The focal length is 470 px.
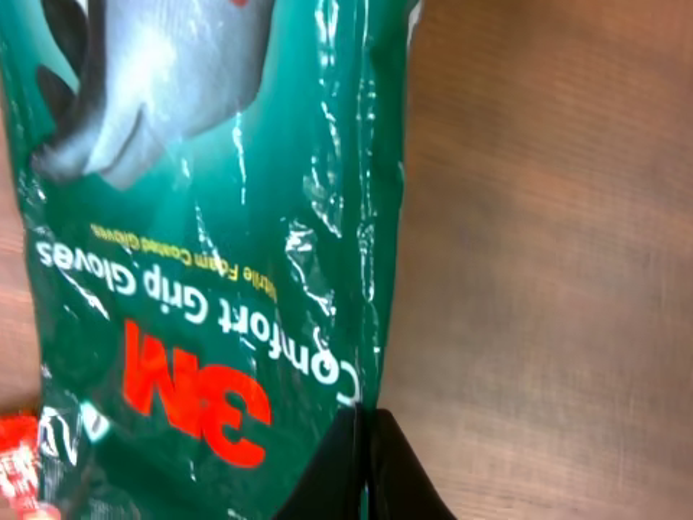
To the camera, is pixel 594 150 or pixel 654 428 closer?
pixel 594 150

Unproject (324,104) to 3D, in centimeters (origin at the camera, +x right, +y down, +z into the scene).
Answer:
(-0.7, -4.7, 14.2)

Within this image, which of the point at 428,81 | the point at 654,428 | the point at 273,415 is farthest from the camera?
the point at 654,428

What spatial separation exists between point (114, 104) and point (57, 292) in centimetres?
6.9

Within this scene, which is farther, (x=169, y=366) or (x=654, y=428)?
(x=654, y=428)

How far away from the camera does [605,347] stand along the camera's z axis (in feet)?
0.598

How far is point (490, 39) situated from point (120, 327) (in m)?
0.156

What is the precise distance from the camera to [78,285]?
0.163 m

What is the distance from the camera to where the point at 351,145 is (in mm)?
146

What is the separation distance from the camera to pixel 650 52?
145mm

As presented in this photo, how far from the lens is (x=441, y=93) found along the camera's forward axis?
0.485ft

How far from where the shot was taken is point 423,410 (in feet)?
0.624

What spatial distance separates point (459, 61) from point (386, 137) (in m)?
0.033

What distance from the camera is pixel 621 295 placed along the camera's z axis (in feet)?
0.572

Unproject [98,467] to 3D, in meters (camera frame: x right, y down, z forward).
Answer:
(-0.093, 0.078, 0.178)

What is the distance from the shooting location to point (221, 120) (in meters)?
0.143

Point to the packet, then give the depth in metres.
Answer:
(198, 260), 0.158 metres

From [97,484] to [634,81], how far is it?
9.36 inches
